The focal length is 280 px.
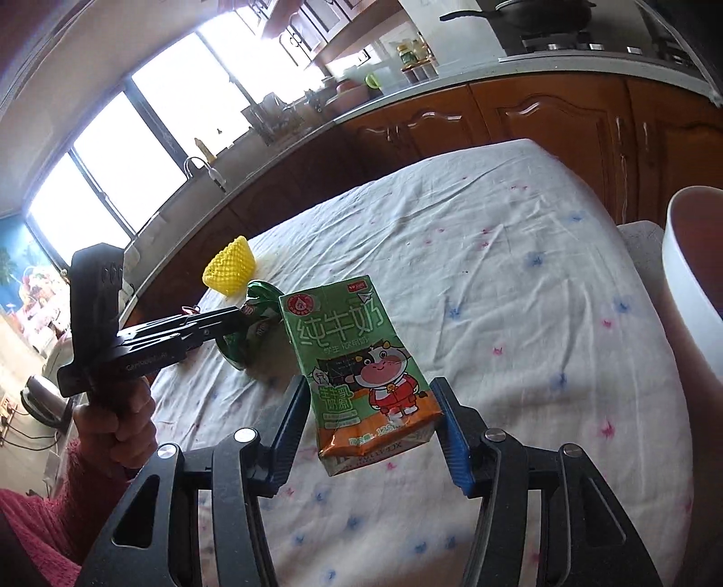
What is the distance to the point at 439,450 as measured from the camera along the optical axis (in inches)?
4.89

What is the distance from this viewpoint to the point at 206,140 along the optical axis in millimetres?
1392

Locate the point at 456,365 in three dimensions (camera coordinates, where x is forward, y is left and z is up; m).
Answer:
(0.153, -0.052, -0.032)

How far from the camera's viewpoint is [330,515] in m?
0.124

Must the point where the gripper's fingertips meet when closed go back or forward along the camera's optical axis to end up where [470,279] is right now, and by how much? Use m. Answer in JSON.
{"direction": "forward", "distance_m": 0.062}

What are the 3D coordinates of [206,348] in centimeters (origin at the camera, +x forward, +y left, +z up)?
(35.0, 23.1, -5.6)

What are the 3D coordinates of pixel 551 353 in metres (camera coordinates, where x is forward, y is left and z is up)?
(0.124, -0.099, -0.024)

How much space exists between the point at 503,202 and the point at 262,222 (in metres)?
1.283

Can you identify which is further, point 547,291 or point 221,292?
point 221,292

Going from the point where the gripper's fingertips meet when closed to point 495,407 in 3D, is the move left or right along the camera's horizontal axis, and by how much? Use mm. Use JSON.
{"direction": "right", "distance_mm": 64}

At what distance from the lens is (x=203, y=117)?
1329 mm

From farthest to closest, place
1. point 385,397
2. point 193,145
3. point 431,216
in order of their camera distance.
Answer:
1. point 193,145
2. point 431,216
3. point 385,397

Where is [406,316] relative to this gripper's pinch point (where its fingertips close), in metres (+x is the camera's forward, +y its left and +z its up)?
(0.071, -0.028, 0.032)

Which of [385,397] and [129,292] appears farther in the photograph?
[129,292]

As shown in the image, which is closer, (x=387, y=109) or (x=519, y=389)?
(x=519, y=389)

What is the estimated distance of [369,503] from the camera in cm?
12.1

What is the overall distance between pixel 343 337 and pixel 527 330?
0.347ft

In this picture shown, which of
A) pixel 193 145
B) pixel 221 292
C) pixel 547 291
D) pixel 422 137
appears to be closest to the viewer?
pixel 547 291

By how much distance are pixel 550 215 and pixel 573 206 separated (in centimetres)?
2.5

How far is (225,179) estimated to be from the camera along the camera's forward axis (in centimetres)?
141.9

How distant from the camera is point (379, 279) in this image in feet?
0.811

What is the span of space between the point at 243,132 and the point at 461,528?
6.829 feet

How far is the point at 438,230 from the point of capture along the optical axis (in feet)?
0.827

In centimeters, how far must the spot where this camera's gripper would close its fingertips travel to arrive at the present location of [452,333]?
7.0

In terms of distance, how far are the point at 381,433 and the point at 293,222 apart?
0.498 metres

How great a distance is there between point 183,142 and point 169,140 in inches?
4.62

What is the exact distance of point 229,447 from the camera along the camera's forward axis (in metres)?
0.066
